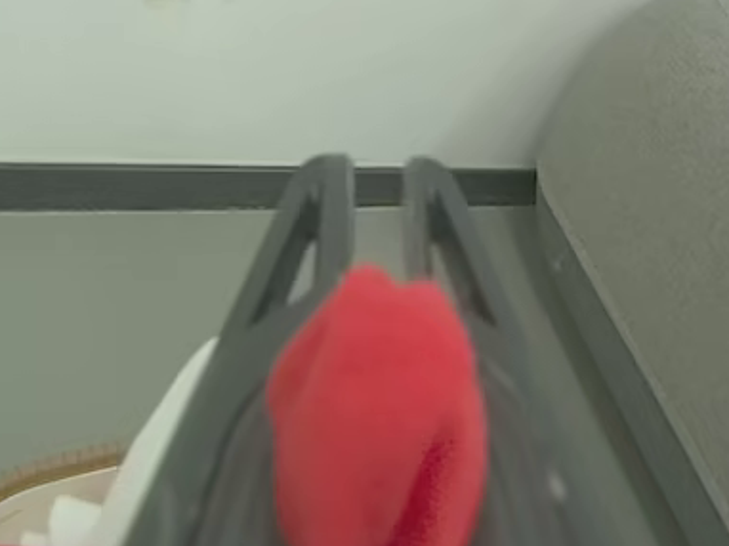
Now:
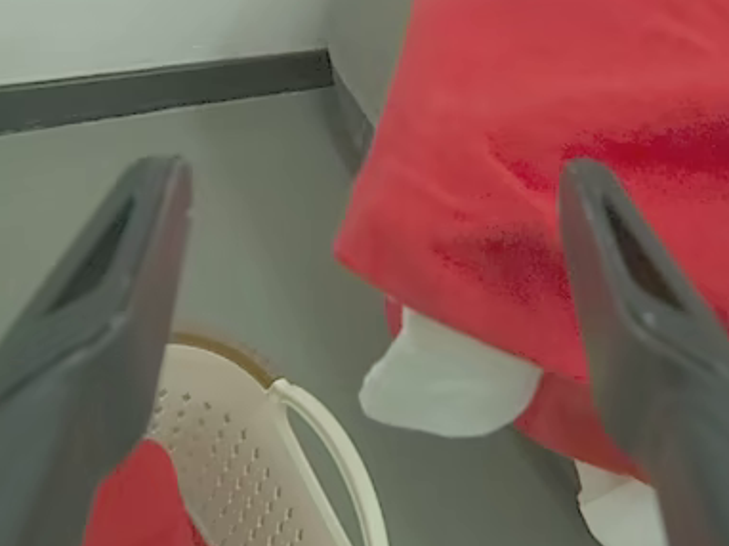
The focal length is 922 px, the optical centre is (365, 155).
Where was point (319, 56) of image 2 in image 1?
[526, 175]
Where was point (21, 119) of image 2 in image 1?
[247, 199]
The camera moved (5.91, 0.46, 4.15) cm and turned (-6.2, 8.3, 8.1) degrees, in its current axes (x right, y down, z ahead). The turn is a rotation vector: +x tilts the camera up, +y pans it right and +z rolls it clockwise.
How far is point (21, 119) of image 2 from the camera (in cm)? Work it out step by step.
Match in image 1: (247, 199)
Lens distortion: small
Corrected for the turn = (247, 199) rotated by (6.2, -8.3, -8.1) degrees = (109, 125)
Shift in x = 109 - 21 = 88 px
Pixels from centre = 109 - 365 = -256 px
Depth = (focal length * move right - pixels from centre * move ahead) / shift = (922 * 5.91 - (-256) * 4.15) / 88 = (5449.02 - (-1062.4)) / 88 = 6511.42 / 88 = 74.0 cm
